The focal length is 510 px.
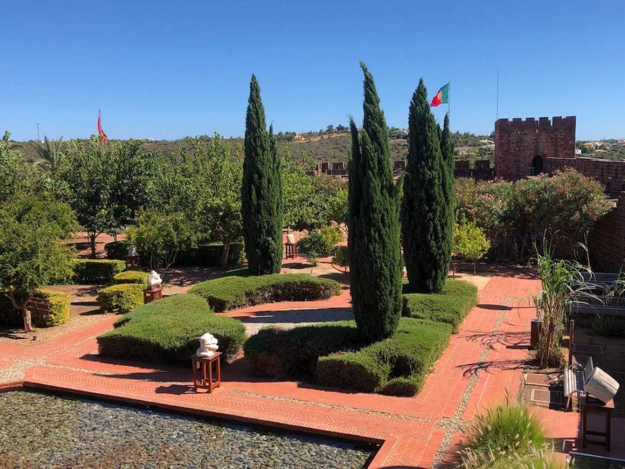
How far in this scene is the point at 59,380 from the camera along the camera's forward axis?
9.42 meters

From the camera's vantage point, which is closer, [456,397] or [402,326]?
[456,397]

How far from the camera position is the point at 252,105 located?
16.1m

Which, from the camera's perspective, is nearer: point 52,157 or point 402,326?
point 402,326

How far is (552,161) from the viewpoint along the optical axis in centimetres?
2558

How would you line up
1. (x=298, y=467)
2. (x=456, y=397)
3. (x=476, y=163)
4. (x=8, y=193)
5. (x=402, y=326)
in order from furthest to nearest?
(x=476, y=163), (x=8, y=193), (x=402, y=326), (x=456, y=397), (x=298, y=467)

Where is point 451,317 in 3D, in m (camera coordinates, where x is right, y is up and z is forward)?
(3.07, -1.83, 11.24)

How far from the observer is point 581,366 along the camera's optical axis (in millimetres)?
8281

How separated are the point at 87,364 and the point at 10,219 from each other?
4.83m

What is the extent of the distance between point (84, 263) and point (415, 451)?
15.5 meters

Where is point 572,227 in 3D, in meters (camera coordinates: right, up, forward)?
(9.13, 0.25, 17.83)

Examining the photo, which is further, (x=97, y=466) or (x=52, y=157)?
(x=52, y=157)

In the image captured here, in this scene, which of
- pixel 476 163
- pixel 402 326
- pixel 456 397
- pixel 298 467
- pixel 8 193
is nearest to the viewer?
pixel 298 467

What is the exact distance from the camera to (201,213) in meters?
18.5

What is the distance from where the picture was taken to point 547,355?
9.25 metres

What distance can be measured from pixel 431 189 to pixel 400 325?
4205mm

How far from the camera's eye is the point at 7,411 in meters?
8.56

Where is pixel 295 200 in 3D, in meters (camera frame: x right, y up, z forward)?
(-0.67, 1.31, 19.72)

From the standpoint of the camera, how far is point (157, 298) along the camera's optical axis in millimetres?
14141

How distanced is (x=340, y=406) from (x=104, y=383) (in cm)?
440

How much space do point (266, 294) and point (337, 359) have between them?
6.88 m

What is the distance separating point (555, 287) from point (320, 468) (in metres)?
5.30

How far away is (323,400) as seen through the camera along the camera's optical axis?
27.2 feet
